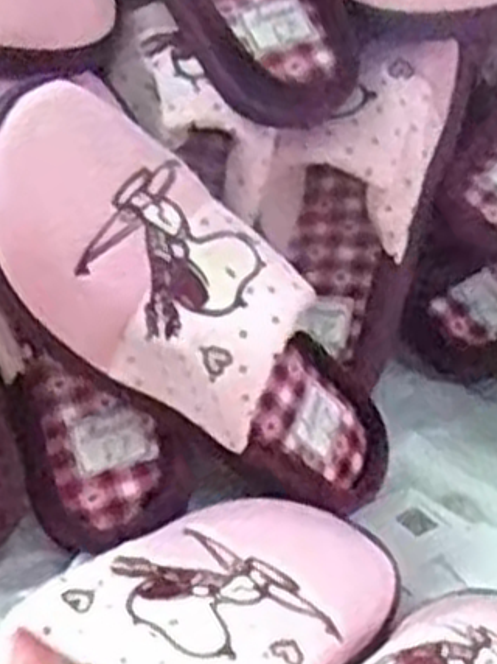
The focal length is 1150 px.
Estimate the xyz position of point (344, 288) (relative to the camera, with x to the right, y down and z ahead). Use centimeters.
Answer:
(4.9, -2.3, 59.7)

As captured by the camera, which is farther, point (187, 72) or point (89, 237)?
point (187, 72)

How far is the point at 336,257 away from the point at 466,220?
69mm

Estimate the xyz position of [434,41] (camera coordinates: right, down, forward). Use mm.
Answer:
(93, -146, 578)

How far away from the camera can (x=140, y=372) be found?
0.473 meters

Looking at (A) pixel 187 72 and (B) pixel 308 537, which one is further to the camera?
(A) pixel 187 72

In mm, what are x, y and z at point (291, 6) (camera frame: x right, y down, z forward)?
(20, -155, 544)

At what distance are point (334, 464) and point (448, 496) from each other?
7.0 cm

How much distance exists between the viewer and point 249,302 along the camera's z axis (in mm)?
455

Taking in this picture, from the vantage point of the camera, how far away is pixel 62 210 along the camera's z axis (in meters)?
0.444

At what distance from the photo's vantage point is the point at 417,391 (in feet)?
2.066

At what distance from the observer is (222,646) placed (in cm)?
40.9

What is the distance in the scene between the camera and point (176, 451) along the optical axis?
52.2 centimetres

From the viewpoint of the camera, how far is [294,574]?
1.481 feet

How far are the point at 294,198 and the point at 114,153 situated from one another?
0.565ft

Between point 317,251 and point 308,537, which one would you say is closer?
point 308,537

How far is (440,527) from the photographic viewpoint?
55.1 cm

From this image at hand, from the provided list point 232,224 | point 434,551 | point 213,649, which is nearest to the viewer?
point 213,649

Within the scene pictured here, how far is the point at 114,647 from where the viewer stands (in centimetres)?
39.9

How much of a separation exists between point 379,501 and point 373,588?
0.097 metres

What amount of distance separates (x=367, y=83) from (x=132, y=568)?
0.266m

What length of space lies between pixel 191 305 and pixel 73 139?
8.2cm

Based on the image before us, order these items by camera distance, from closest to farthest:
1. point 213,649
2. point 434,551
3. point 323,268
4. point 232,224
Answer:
1. point 213,649
2. point 232,224
3. point 434,551
4. point 323,268
